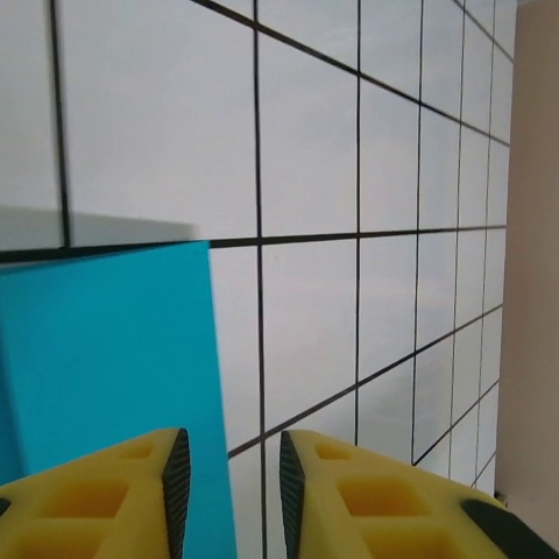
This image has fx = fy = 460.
Need the left-right offset of the teal paper seen at <110, 352> wrt the fingertips.
Answer:
Left: 1.6 in.
gripper pushed 3.8 in where it points... still short of the teal paper seen at <110, 352>?
Answer:
No.
